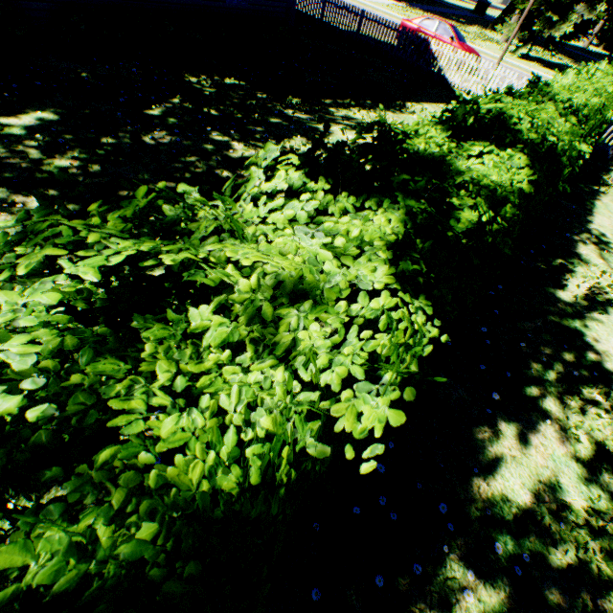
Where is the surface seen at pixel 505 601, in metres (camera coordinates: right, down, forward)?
(1.74, 2.59, 2.69)

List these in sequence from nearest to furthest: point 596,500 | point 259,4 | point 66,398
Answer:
point 66,398, point 596,500, point 259,4

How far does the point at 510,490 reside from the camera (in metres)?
3.29

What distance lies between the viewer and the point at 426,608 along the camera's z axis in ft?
8.37

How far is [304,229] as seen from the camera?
1.48 meters

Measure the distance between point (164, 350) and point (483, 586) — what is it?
350cm

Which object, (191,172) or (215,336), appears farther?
(191,172)

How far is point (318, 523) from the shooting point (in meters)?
2.70

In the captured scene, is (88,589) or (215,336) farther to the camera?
(215,336)

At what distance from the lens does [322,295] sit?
1.46m

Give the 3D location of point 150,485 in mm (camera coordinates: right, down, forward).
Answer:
(-411, 471, 809)

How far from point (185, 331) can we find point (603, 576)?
443 cm

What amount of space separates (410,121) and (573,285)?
7337 mm

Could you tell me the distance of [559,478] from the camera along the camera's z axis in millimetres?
3498

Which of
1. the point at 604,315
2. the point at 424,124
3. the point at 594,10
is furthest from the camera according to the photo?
the point at 594,10

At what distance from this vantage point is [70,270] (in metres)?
0.96

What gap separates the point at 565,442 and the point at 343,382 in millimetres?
4078

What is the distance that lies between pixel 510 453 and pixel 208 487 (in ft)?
12.8

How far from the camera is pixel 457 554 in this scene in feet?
9.30

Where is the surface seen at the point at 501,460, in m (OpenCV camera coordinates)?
(2.22, 1.75, 3.49)

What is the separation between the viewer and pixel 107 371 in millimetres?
1092

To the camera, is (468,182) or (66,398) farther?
(468,182)

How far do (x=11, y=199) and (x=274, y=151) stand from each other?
5.04m
